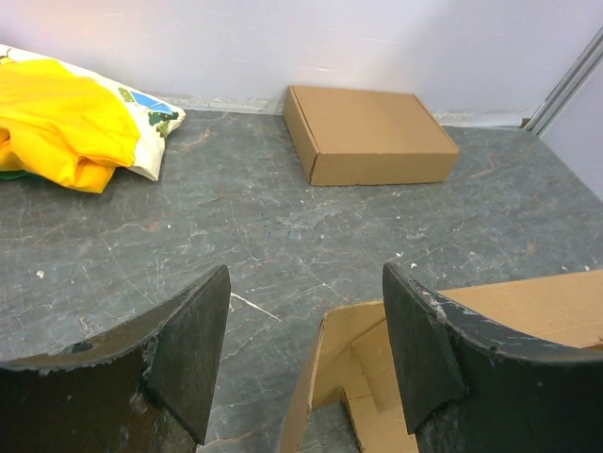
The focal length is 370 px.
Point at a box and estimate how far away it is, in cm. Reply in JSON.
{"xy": [354, 137], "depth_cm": 57.4}
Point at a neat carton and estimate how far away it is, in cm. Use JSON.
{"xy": [349, 368], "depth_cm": 31.2}
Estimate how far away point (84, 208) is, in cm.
45.8
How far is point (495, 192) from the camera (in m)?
0.670
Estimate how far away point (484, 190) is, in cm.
66.9
